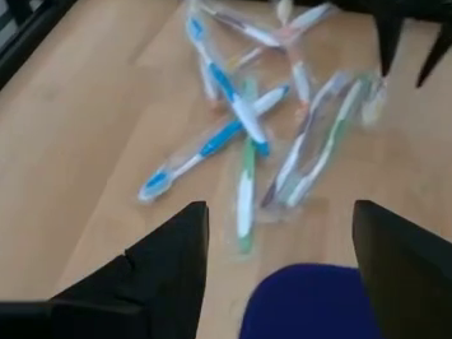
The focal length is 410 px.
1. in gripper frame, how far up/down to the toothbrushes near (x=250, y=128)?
Down by 5.8 centimeters
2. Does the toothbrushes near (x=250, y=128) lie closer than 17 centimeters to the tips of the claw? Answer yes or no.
No
